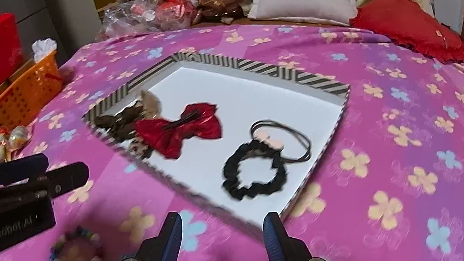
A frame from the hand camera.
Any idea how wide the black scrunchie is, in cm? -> 6.0 centimeters
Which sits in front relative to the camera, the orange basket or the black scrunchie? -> the black scrunchie
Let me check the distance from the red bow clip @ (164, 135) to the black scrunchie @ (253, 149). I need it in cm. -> 10.5 centimeters
